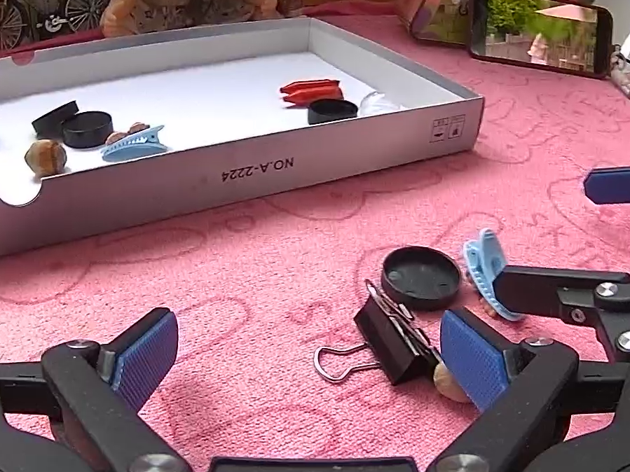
Input: To keep a napkin apart from the blue hair clip at (484, 271), which side of the photo, left or right, should it be placed on?
Output: Left.
Input: Which way could the phone at (539, 28) slide in the image and risk hitting the black binder clip at (393, 341), right or left?
Output: Left.
Input: If the phone at (539, 28) were nudged slightly leftward in the image, would it get farther sideways from the black cap at (420, 276)?
Output: No.
Input: Cutting a taut straight cable from the camera to each object, which object, the phone at (539, 28) or the black binder clip at (393, 341), gets the shorter cable?
Output: The black binder clip.
Input: If the rule is 'grab the blue hair clip at (484, 271) unless it is closer to the camera than the phone at (539, 28)', should the blue hair clip at (484, 271) be grabbed?
Output: No.
